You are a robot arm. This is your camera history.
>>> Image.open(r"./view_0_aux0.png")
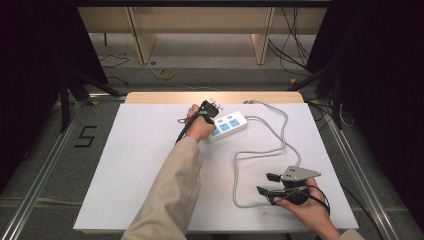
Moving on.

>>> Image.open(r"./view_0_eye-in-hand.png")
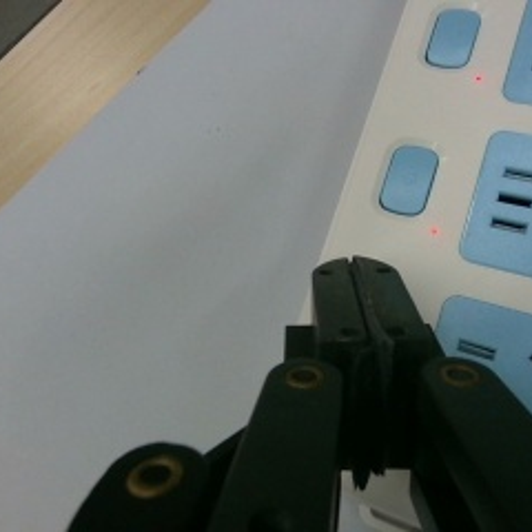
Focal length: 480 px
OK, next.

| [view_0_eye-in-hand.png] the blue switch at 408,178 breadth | 1.1 cm |
